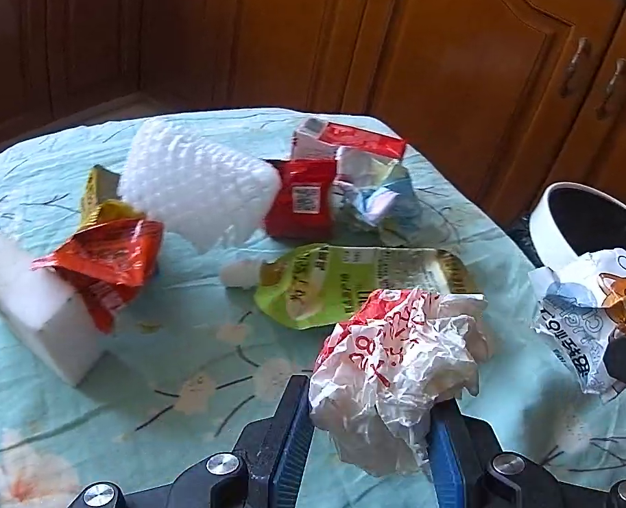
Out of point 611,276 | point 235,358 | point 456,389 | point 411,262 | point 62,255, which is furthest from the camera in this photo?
point 411,262

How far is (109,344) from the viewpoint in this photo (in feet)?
0.668

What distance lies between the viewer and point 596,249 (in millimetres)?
400

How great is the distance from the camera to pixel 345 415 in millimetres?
96

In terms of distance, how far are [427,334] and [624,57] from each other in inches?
26.41

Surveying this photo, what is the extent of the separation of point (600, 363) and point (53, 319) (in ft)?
0.780

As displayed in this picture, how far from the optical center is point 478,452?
0.256ft

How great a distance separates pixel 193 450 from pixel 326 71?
0.868 metres

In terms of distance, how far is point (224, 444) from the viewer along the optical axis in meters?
0.176

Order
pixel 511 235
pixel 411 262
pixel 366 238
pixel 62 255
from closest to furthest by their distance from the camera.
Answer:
pixel 62 255 → pixel 411 262 → pixel 366 238 → pixel 511 235

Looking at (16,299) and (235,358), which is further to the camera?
(235,358)

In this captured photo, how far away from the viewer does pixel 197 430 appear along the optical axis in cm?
17.9

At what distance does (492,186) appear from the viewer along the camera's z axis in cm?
74.8

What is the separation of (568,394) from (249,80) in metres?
1.051

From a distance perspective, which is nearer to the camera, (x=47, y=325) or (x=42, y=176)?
(x=47, y=325)

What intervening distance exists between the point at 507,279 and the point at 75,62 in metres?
1.449

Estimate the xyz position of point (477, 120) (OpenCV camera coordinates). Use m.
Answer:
(0.295, -0.250, 0.709)

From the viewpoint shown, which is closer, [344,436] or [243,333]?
[344,436]

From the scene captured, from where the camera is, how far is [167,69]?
1264 millimetres

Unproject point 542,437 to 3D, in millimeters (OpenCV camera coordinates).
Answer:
(122, 99, 189)

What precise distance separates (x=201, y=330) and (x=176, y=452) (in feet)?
0.232

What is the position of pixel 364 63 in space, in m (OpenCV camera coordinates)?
(0.097, -0.396, 0.812)

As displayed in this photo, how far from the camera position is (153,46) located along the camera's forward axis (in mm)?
1262
